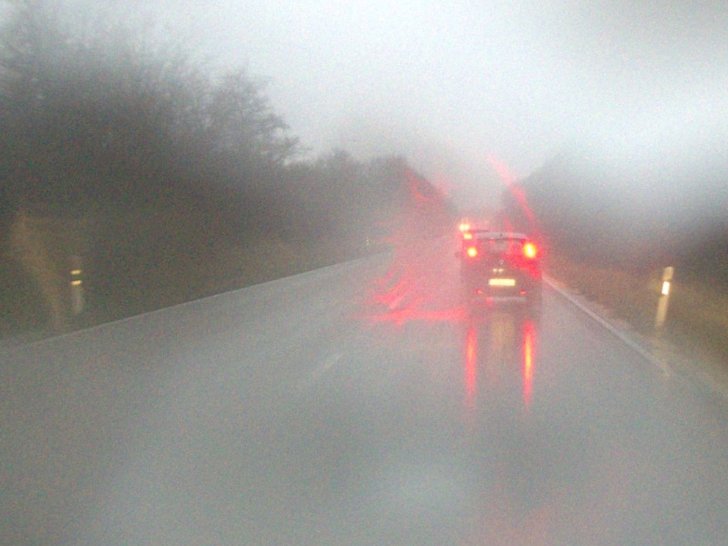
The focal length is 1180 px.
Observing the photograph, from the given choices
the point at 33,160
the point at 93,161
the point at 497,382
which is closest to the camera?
the point at 497,382

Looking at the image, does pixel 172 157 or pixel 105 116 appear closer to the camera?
pixel 105 116

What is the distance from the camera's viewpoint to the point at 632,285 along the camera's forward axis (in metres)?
18.5

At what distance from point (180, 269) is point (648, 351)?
2003cm

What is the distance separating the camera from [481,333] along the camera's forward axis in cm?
2291

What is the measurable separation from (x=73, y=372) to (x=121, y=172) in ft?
72.3

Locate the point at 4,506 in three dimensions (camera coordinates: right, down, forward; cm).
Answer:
(-194, 120, 678)

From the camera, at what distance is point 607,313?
735 inches

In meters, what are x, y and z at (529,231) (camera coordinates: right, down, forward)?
(3.20, -0.76, 22.80)

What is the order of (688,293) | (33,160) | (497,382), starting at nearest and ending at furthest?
1. (688,293)
2. (497,382)
3. (33,160)

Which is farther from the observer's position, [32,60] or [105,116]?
[105,116]

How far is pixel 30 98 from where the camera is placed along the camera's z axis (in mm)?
30922

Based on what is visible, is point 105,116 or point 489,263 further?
point 105,116

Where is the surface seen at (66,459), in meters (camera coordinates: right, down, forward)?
(-1.90, 1.14, 8.01)

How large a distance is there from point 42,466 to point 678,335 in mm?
11040

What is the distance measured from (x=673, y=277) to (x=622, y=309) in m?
0.94

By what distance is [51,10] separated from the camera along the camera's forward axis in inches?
1210

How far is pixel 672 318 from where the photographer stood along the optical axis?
18390 millimetres

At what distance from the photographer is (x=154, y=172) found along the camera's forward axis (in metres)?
35.9

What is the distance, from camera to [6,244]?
1066 inches

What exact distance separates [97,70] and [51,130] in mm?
6831

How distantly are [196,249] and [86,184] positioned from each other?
973 cm

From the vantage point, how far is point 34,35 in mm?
30670
